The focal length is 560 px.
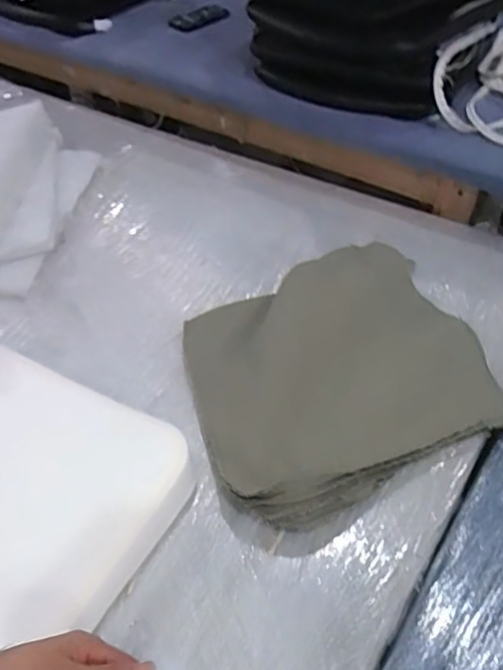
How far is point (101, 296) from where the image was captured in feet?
3.67

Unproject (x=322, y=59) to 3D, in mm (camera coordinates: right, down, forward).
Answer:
(150, -555, 1279)

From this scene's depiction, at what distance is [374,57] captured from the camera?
3.923ft

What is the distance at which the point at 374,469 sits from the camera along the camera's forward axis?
2.440 feet

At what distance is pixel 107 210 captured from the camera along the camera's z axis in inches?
51.81

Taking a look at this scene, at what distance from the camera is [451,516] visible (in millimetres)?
746

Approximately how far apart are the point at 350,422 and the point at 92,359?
47.7 cm

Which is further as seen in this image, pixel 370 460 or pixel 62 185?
pixel 62 185

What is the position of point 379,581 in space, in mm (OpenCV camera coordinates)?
(167, 323, 682)

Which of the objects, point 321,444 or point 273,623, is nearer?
point 273,623

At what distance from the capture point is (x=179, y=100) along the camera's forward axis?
1532 mm

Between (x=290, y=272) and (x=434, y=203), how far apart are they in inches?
15.87

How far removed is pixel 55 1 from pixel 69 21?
5.0 centimetres

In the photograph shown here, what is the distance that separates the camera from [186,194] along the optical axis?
4.475 feet

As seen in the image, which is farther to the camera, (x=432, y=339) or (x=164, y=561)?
(x=432, y=339)

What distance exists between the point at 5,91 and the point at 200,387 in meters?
1.24

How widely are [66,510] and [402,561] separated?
465 mm

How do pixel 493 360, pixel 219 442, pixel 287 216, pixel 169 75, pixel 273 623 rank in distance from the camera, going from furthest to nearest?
1. pixel 169 75
2. pixel 287 216
3. pixel 493 360
4. pixel 219 442
5. pixel 273 623

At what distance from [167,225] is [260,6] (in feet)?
1.58

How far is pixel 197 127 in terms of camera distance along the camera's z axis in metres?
1.52

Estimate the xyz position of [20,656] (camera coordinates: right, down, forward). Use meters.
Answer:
(-0.161, 0.225, 0.362)

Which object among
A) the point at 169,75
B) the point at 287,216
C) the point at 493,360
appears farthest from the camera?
the point at 169,75

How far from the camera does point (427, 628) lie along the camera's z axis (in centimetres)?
63.4
